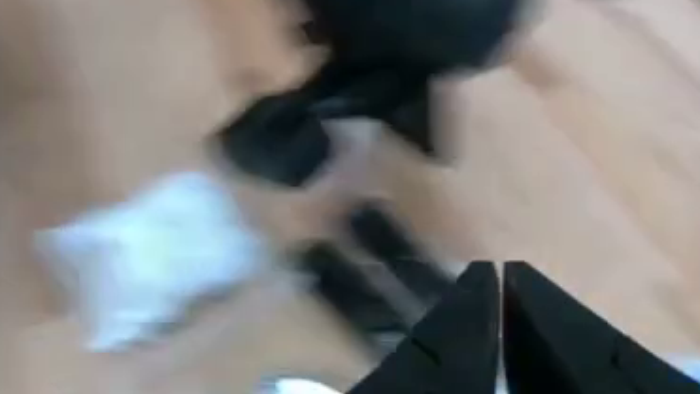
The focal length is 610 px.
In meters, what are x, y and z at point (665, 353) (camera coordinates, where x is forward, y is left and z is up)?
(0.292, -0.159, -0.080)

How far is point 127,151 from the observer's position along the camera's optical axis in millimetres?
369

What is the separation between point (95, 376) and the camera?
29.2 centimetres

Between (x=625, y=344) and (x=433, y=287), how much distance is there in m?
0.248

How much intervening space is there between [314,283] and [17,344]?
0.439 ft

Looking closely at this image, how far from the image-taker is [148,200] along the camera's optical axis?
32.4cm

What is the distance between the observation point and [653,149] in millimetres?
373

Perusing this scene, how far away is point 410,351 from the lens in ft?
0.233

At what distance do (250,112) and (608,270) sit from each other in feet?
0.678

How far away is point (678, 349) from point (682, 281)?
4.2 centimetres

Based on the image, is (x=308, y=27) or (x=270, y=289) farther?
(x=270, y=289)

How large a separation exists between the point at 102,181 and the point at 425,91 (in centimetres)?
18.5

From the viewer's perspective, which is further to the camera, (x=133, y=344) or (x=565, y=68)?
(x=565, y=68)

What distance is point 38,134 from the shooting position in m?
0.376

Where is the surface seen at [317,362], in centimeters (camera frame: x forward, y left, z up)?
(29.4, 1.4, -7.7)

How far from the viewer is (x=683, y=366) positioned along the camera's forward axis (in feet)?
0.944

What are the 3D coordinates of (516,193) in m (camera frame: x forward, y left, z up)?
(0.352, -0.098, 0.002)

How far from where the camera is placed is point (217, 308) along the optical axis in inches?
12.20

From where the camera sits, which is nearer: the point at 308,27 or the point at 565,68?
the point at 308,27

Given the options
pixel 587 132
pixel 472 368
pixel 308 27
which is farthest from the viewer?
pixel 587 132

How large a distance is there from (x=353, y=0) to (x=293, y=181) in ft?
0.243

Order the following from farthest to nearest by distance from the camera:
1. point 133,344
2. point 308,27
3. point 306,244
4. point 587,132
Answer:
point 587,132
point 306,244
point 133,344
point 308,27

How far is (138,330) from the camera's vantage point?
0.296 m
